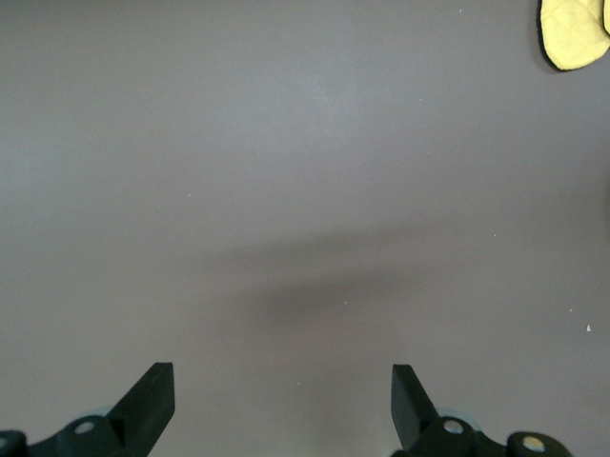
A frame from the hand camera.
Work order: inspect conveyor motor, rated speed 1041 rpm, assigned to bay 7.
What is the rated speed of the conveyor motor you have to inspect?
The conveyor motor's rated speed is 1041 rpm.
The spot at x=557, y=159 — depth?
541 mm
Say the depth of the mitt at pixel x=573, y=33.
493 mm
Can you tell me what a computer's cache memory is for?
Cache memory keeps frequently used data close to the processor so it can be reached faster.
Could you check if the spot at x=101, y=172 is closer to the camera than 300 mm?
no
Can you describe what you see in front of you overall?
I see a mostly empty, smooth grey surface with soft reflections and a few tiny pale specks. A yellow item with a dark edge is partly visible in the top right corner. My two black gripper fingers show at the bottom of the view.
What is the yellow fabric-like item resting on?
A plain grey surface
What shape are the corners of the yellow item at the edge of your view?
The visible corner of the yellow item is rounded.
